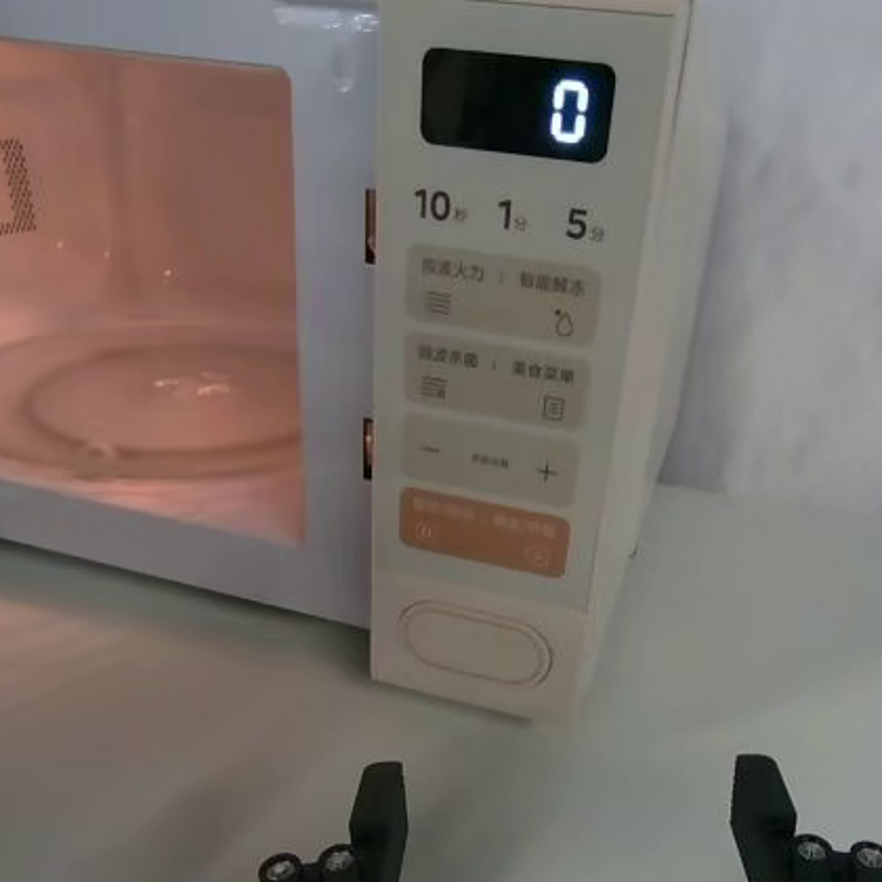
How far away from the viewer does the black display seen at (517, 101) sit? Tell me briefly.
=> The black display seen at (517, 101) appears at a camera distance of 21.7 cm.
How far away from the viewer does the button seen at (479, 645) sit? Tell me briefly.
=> The button seen at (479, 645) appears at a camera distance of 29.5 cm.
